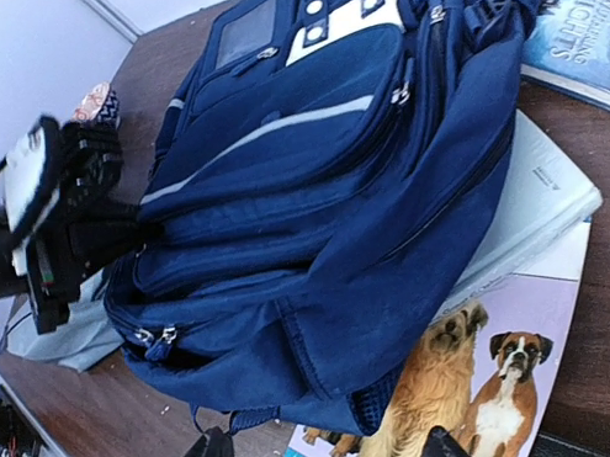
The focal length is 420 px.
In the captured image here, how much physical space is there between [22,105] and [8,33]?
0.476ft

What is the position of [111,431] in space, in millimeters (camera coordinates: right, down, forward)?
(-201, 210, 366)

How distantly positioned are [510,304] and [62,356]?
418 mm

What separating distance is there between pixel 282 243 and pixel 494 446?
6.03 inches

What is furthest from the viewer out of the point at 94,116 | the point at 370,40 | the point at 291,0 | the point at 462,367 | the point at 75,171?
the point at 94,116

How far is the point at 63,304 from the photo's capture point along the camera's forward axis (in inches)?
8.09

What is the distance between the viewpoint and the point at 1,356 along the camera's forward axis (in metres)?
0.567

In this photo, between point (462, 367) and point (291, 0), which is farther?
point (291, 0)

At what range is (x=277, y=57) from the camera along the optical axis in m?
0.347

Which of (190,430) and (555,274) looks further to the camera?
(190,430)

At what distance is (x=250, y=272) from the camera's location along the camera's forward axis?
0.214 m

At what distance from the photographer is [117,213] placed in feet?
0.820

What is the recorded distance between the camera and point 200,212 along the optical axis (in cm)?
24.1

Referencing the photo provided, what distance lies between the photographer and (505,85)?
18.6cm

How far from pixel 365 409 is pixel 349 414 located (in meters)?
0.012

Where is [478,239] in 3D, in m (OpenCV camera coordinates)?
(0.086, 0.006, 0.195)

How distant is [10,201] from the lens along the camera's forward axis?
18.3 centimetres

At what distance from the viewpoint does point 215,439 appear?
86 mm

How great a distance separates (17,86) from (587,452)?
2.997 feet

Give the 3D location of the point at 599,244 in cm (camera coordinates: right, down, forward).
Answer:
(18.6, 1.1, 21.9)

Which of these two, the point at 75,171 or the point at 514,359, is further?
the point at 514,359

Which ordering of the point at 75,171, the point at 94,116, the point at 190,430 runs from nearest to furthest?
the point at 75,171
the point at 190,430
the point at 94,116

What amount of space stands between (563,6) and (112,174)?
0.357 metres
